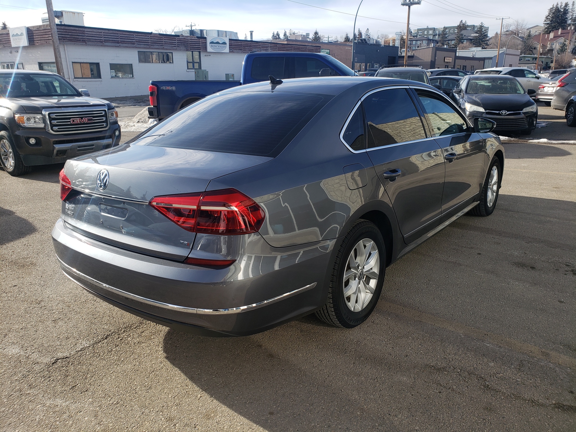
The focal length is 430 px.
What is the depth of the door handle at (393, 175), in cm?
265.6
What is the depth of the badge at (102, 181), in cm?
214.8
